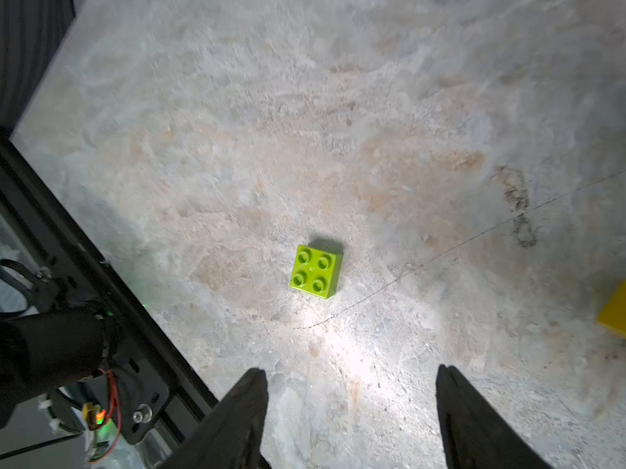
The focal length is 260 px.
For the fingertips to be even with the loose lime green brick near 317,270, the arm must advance 4.0 in.
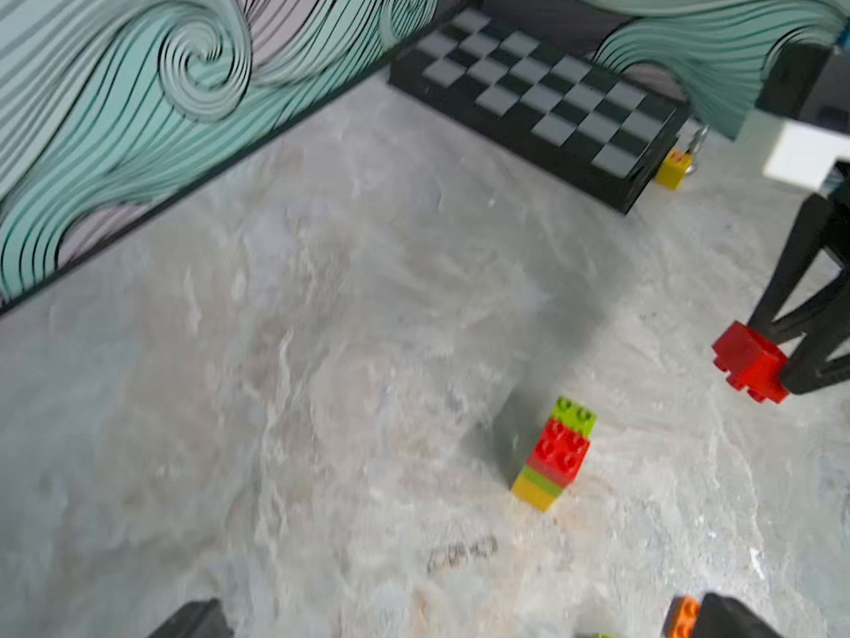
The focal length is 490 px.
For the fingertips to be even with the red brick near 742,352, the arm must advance 7.2 in.
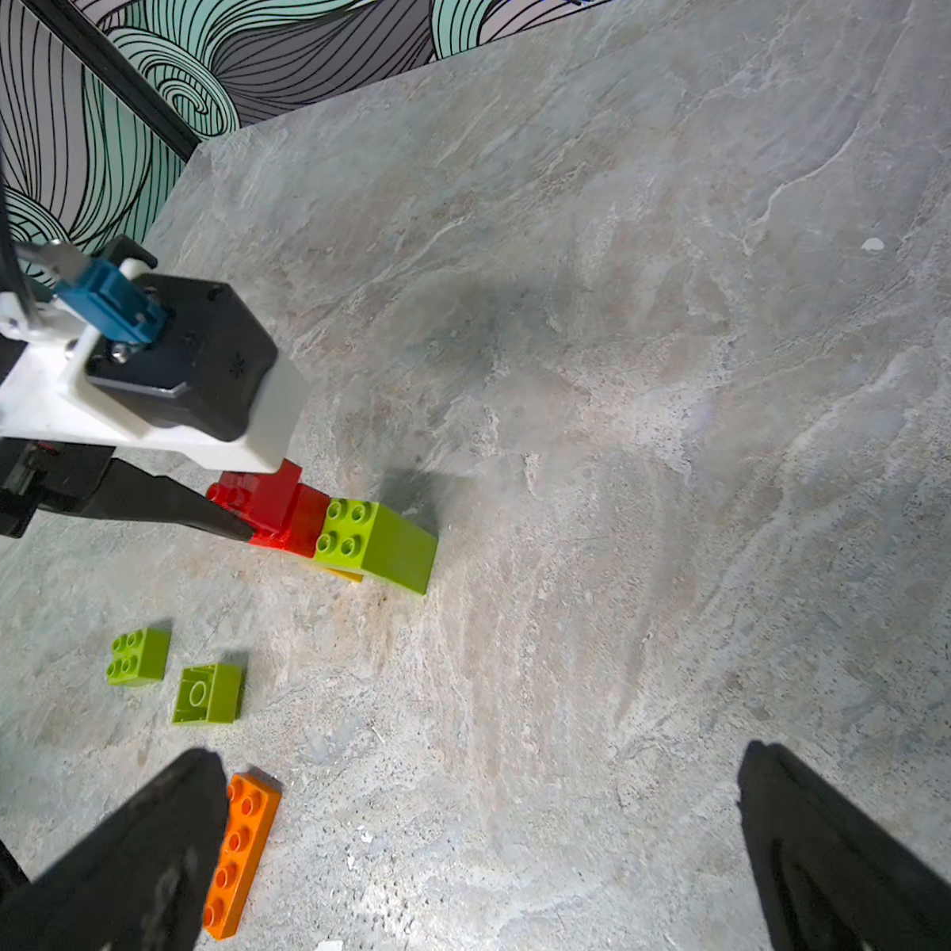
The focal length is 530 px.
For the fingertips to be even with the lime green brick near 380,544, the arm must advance 6.3 in.
